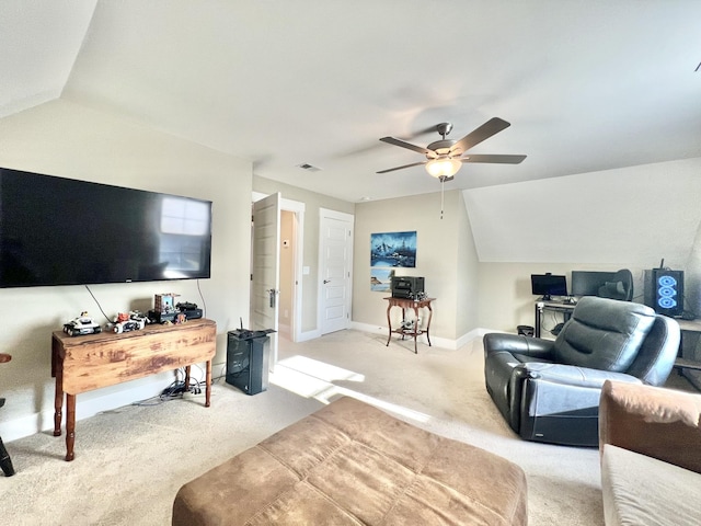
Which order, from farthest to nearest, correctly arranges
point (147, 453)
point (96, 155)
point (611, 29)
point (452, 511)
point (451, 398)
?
point (451, 398) > point (96, 155) > point (147, 453) > point (611, 29) > point (452, 511)

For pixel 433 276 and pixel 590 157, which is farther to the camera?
pixel 433 276

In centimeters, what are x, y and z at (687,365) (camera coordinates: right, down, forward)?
(327, 100, 280)

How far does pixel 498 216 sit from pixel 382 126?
9.59 feet

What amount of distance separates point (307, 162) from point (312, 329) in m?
2.70

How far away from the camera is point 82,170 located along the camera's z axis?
2221mm

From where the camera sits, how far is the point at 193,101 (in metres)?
2.09

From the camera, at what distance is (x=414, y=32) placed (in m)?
1.42

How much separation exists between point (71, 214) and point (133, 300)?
0.81m

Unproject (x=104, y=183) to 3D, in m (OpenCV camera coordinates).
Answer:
(-1.97, -0.64, 2.31)

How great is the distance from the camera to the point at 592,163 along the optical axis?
317 cm

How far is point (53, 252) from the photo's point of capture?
1984mm

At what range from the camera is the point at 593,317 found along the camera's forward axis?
2.46 meters

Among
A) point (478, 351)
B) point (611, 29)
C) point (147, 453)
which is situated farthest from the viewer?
point (478, 351)

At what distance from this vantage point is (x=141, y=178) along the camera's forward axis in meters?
2.51

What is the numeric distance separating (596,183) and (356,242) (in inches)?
139

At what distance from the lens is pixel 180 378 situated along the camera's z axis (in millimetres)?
2783

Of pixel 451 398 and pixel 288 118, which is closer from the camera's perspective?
pixel 288 118

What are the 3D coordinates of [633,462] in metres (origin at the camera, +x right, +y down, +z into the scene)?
(1.24, 0.88, 1.27)

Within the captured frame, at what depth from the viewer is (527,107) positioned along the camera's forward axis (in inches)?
81.2

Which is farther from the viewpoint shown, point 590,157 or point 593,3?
point 590,157

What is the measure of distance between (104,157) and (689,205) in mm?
5977

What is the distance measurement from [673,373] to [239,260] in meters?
5.29
